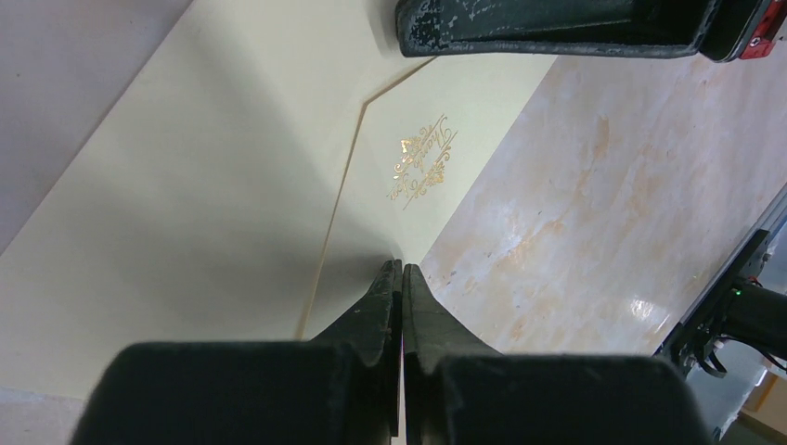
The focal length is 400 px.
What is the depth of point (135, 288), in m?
0.104
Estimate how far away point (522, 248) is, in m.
0.200
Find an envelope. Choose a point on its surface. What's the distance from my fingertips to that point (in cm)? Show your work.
Where the fingertips would meet: at (400, 274), depth: about 14.9 cm
Envelope: at (173, 246), depth: about 10.6 cm
Forward = object depth - fingertip depth = 10.6 - 14.9 = -4.3 cm
Right of the fingertips: about -6.1 cm
Down from the fingertips: about -1.3 cm
Straight-line distance = sqrt(forward^2 + right^2 + down^2) = sqrt((-4.3)^2 + (-6.1)^2 + (-1.3)^2) = 7.6 cm
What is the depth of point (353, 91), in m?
0.121
